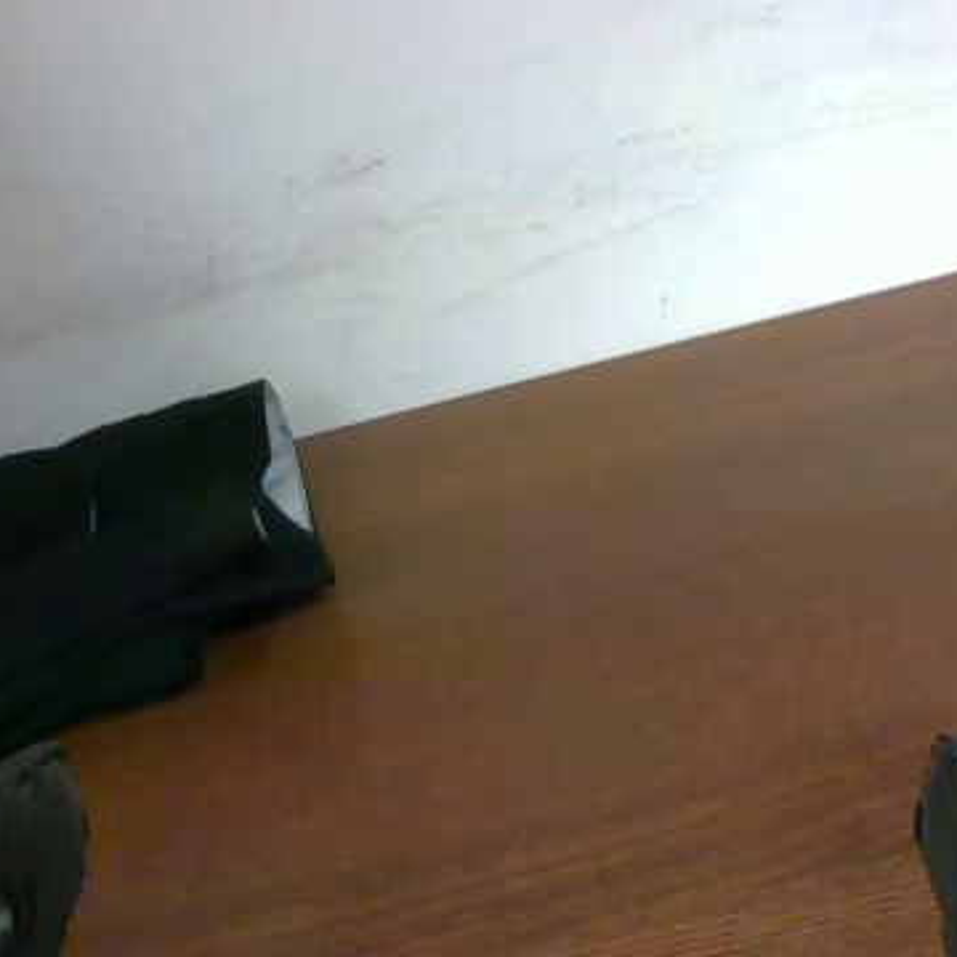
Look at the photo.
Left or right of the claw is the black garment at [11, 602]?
Left.
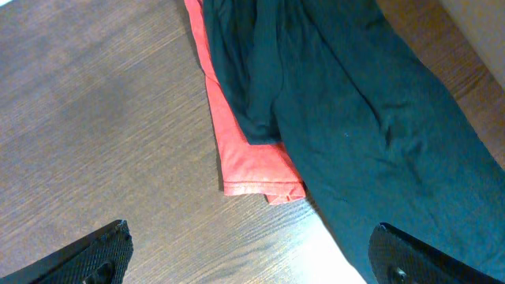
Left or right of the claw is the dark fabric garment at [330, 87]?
Right.
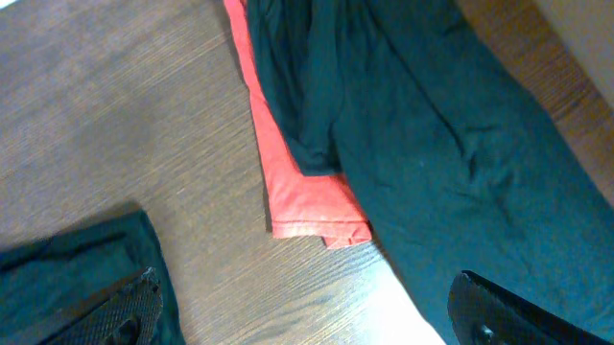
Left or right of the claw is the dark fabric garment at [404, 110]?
Right.
